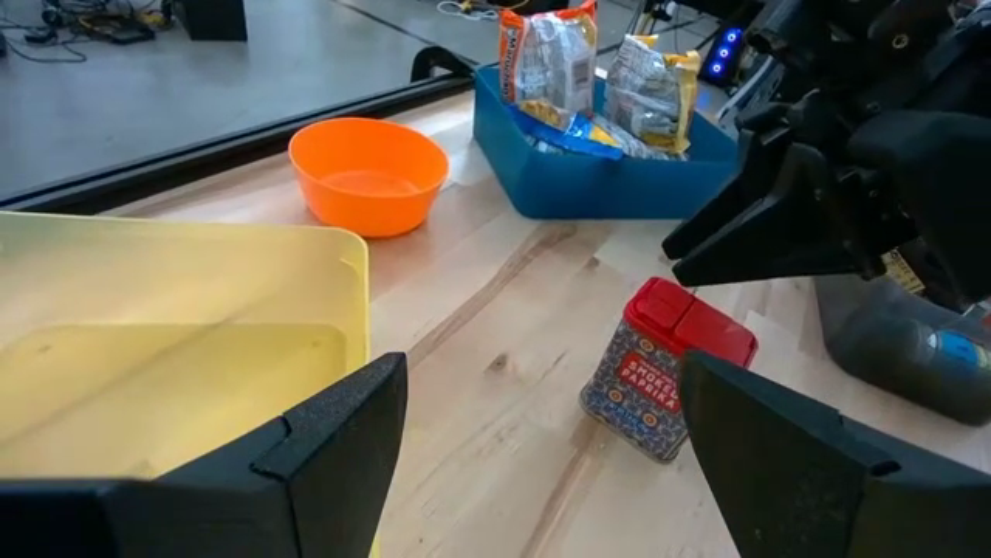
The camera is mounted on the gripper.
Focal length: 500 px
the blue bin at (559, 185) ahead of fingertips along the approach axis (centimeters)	33.6
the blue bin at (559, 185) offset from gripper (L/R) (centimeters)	4.0 right
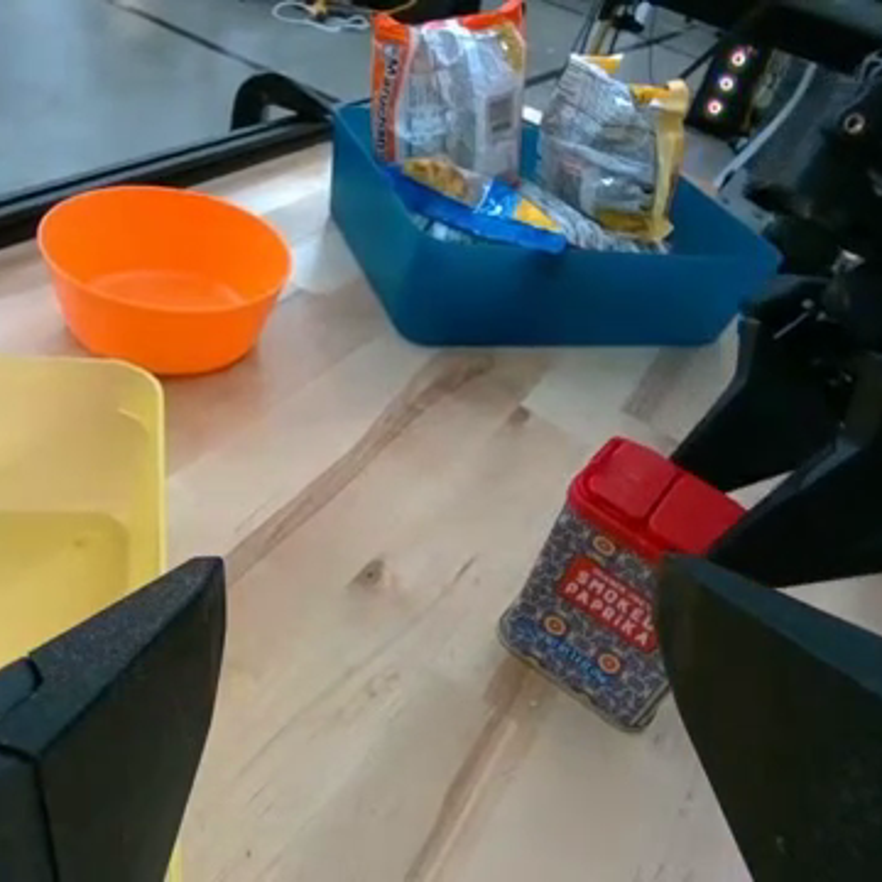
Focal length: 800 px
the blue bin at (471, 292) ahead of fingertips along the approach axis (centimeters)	33.6
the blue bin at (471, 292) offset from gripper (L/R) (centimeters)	4.2 right
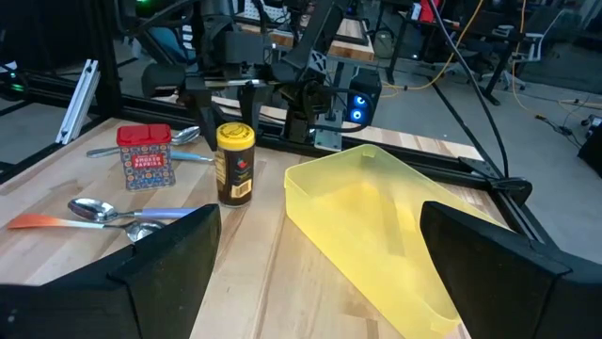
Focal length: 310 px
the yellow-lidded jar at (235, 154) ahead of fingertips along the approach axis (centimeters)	26.2
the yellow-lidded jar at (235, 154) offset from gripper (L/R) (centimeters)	9.0 left
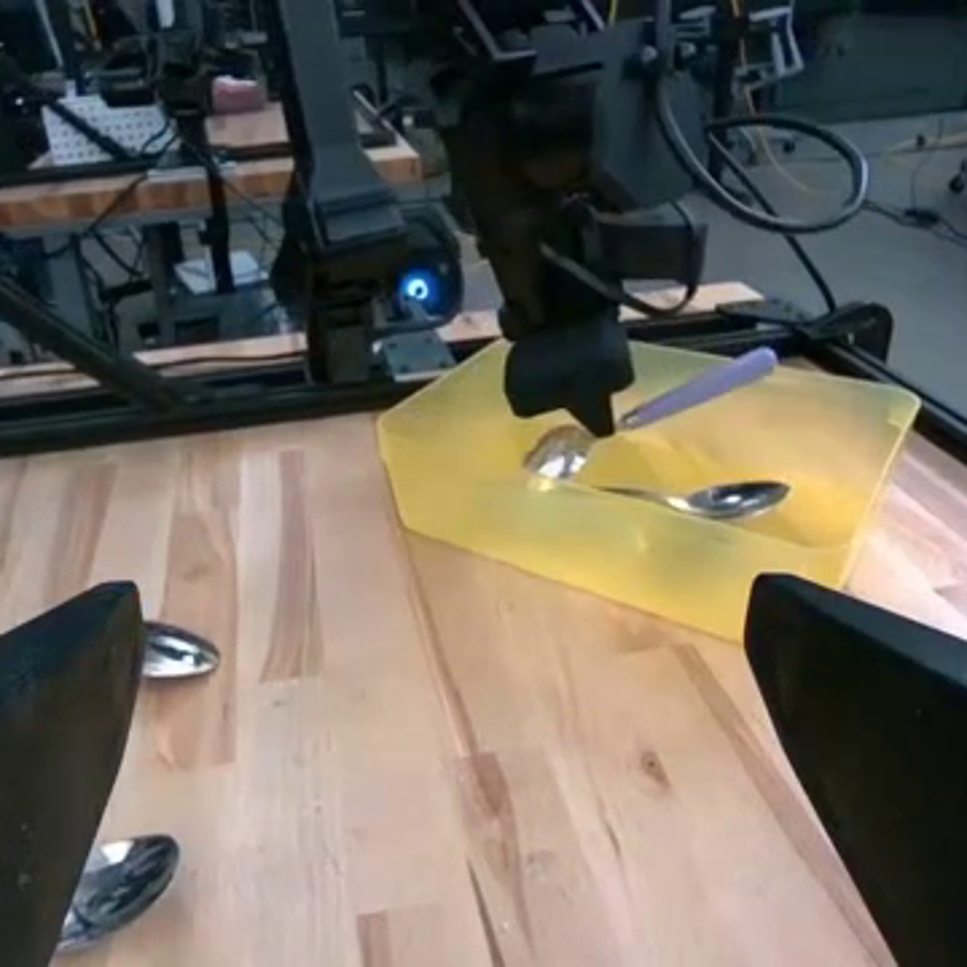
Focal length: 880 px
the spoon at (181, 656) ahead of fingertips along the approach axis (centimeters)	27.6
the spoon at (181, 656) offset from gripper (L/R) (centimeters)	11.1 left
